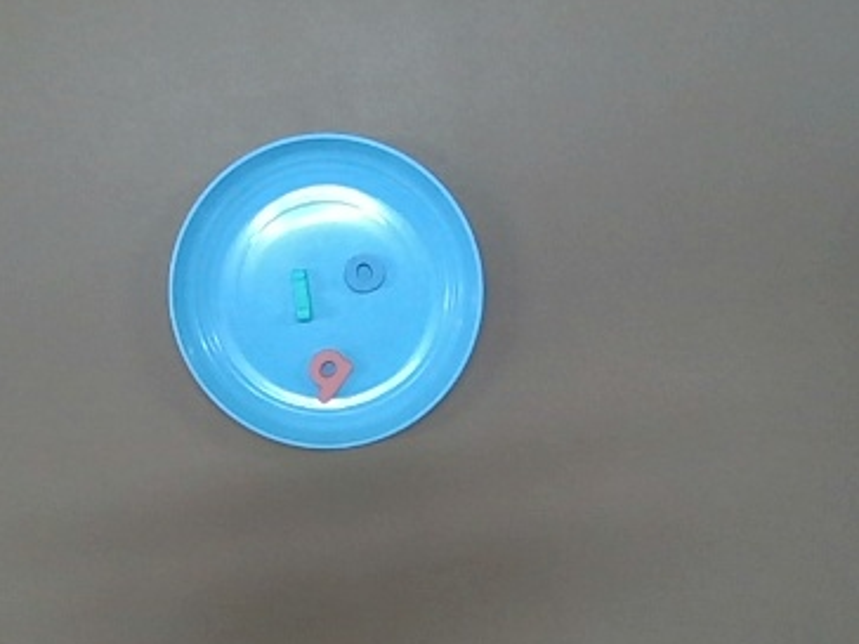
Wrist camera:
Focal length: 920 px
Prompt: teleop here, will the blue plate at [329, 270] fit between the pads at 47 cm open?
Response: yes

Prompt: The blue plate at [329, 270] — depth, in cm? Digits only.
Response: 58.9

